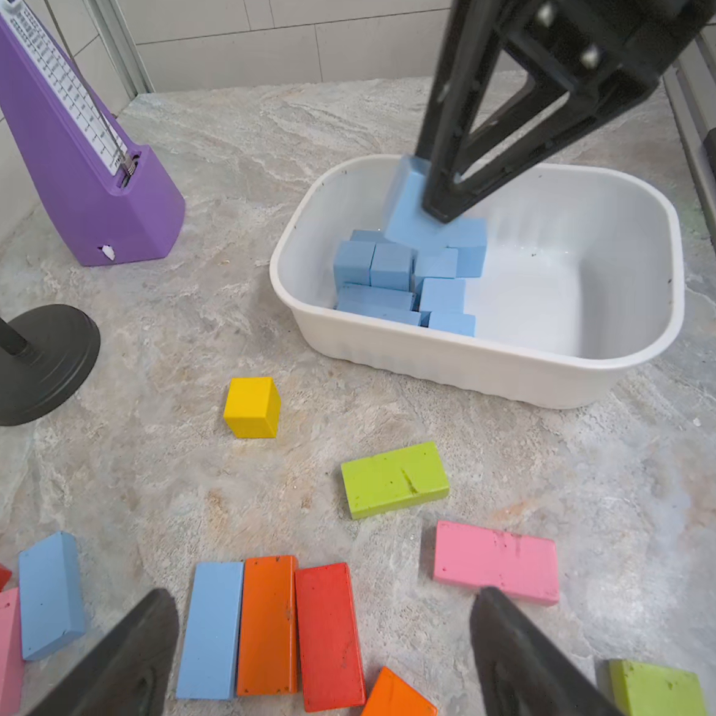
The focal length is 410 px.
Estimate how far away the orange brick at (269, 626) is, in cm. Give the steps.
Real size ≈ 2.9 cm
Edges: (241, 626), (296, 626)
Size in pixels = 296 - 241 = 55 px
Distance from the camera = focal length · real size / size in pixels = 410 · 2.9 / 55 = 21.6 cm
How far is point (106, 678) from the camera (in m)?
0.07
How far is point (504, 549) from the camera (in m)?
0.21
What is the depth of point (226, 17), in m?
0.55
